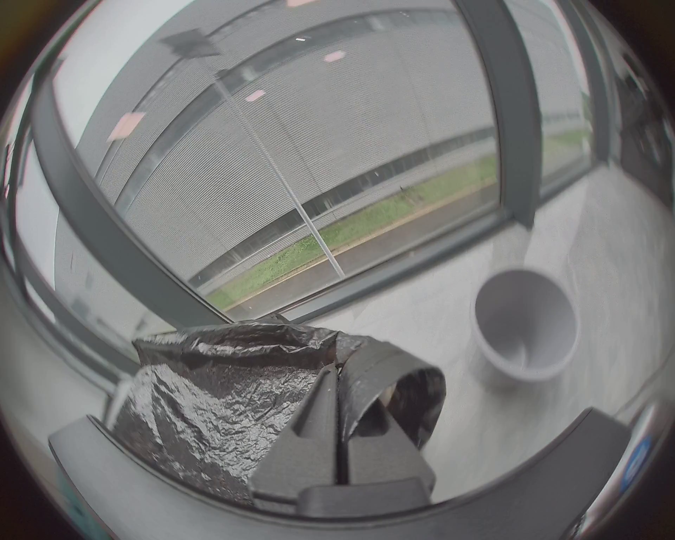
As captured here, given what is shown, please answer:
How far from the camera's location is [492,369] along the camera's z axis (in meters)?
0.357

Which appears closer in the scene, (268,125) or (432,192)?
(268,125)

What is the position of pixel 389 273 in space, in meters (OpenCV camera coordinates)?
(0.195, 0.010, 0.672)

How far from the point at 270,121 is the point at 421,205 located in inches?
21.48

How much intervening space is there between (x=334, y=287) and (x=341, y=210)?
0.313 m

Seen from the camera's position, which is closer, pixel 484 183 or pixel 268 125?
pixel 268 125

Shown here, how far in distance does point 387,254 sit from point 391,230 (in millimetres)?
99

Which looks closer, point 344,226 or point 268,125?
point 268,125

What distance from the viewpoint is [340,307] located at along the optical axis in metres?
0.714

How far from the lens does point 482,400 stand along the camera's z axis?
32.2 cm

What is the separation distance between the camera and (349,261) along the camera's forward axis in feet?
2.248

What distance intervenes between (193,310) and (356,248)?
688 mm

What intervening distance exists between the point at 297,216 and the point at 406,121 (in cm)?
44.0

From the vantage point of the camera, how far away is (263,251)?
59.2 cm

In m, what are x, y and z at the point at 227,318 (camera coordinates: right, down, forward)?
(-0.492, 0.211, 0.726)

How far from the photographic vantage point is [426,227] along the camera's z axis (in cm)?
65.8

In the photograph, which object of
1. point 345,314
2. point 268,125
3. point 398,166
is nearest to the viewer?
point 268,125

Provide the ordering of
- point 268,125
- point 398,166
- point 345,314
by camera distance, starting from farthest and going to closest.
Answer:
point 345,314, point 398,166, point 268,125

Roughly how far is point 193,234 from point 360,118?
0.616 m

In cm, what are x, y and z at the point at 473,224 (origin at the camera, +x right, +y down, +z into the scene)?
(56.0, -19.2, 63.9)

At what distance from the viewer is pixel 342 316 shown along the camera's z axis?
26.98 inches

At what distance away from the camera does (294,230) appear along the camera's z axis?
570mm

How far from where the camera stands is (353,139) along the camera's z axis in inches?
17.34
